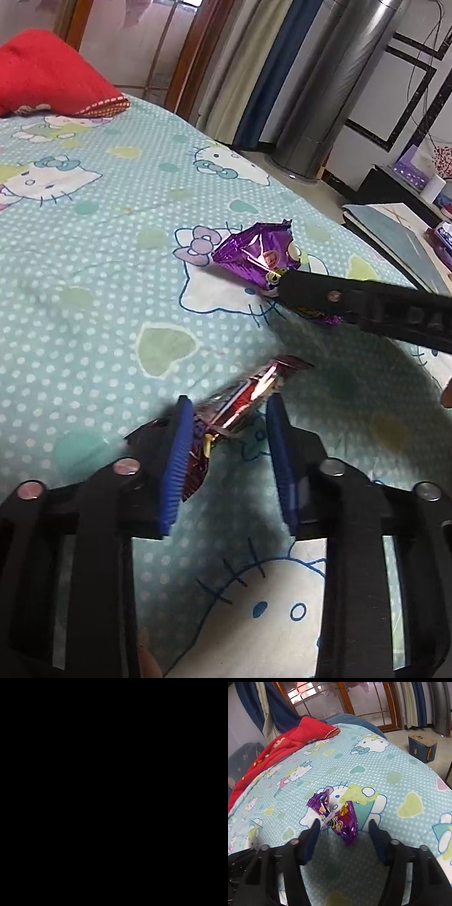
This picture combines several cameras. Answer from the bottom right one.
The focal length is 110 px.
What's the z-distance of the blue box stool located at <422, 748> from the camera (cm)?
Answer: 70.9 cm
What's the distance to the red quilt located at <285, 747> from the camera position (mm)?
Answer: 392 mm
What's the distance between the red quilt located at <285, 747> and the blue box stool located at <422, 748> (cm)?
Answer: 109.6 cm
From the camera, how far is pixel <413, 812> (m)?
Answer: 0.105 m
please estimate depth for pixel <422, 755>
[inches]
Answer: 30.2 in
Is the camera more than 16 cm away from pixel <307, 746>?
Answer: yes
